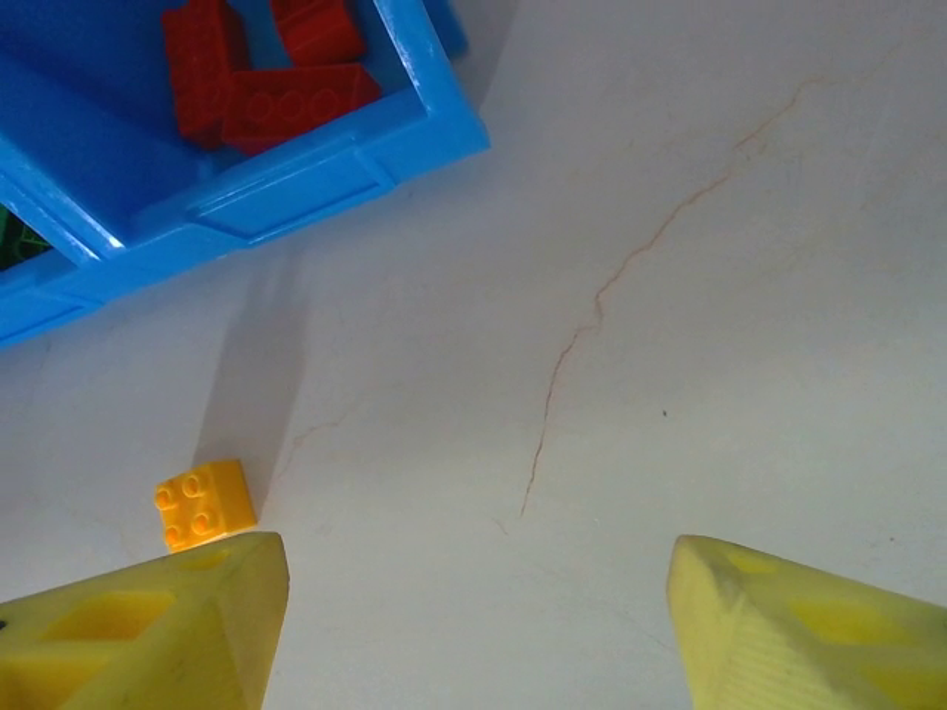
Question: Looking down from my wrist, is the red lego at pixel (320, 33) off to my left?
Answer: Yes

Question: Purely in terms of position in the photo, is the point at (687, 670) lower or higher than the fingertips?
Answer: In the photo, the point at (687, 670) appears lower than the fingertips.

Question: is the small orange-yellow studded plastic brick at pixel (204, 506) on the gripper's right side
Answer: No

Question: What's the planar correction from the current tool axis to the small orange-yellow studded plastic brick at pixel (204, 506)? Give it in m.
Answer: To line the gripper up with the small orange-yellow studded plastic brick at pixel (204, 506) in its own frame, it should move 0.114 m to the left and 0.093 m down.

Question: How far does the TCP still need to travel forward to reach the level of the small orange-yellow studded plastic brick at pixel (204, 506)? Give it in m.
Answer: About 0.118 m along the axis.

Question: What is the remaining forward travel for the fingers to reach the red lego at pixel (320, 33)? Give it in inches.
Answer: The red lego at pixel (320, 33) is 8.2 in ahead.

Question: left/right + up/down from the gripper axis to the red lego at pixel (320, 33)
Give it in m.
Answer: The alignment correction needed for the red lego at pixel (320, 33) in the gripper frame is 0.067 m to the left and 0.084 m up.

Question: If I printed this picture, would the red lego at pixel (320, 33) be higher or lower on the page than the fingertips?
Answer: The red lego at pixel (320, 33) is higher in the picture.

